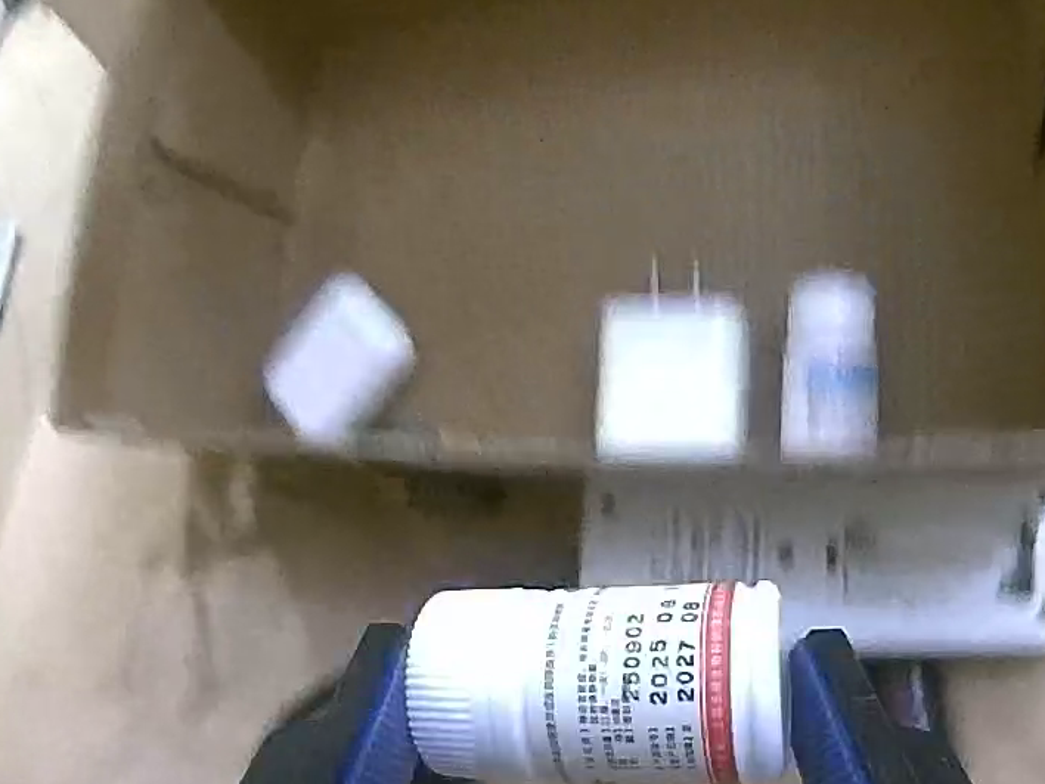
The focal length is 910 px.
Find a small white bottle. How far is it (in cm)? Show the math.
Position in the image: (828, 366)
Endpoints: (784, 365), (877, 365)
Size in pixels = 877 - 784 = 93 px
True size ~ 2.5 cm
Distance from the camera = focal length * true size / size in pixels = 910 * 2.5 / 93 = 24.5 cm
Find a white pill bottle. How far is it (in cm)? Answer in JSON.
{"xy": [601, 682], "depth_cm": 10.6}
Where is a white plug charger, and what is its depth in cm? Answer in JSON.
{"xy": [669, 375], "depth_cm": 25.0}
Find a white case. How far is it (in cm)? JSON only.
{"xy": [341, 359], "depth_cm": 29.5}
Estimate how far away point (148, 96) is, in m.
0.265
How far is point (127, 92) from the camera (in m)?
0.256
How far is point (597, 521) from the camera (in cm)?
22.4
